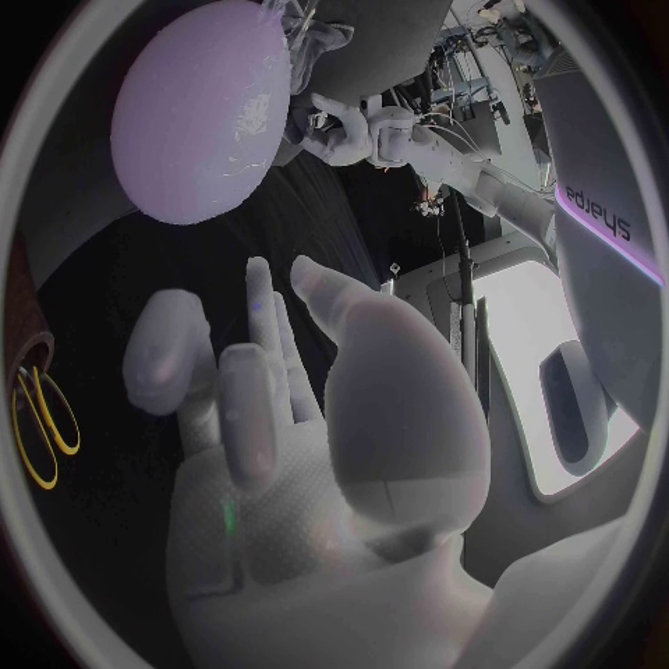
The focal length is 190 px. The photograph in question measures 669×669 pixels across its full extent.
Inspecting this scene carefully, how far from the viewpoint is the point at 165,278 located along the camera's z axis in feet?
1.577

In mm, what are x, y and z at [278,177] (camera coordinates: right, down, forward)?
(-377, -913, 1153)

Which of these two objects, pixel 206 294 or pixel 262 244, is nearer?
pixel 206 294

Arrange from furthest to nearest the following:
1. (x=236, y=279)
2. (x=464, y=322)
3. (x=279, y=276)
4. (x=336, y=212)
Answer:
(x=336, y=212) > (x=279, y=276) > (x=236, y=279) > (x=464, y=322)

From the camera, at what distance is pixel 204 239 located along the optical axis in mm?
630

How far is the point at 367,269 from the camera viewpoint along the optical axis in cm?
266.6

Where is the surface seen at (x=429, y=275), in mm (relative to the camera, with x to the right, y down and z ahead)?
(1511, -713, 2538)

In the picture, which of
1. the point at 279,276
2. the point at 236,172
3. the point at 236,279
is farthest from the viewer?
the point at 279,276

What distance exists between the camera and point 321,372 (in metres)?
1.198

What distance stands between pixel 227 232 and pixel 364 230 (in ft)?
8.032

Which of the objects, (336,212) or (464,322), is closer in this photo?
(464,322)

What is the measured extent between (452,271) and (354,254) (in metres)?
1.432

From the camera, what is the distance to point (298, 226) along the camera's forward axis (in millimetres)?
1280

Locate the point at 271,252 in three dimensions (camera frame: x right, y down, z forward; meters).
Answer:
(-0.330, -0.366, 0.984)

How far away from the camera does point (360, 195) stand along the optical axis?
2.520 meters

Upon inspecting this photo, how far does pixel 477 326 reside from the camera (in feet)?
1.667

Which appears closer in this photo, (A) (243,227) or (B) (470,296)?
(B) (470,296)

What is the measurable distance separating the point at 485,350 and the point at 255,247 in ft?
3.408

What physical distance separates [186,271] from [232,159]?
0.639 m

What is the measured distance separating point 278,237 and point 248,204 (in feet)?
0.797

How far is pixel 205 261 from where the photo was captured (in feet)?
2.067

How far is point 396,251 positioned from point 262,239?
2428mm

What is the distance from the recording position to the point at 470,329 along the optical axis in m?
0.523
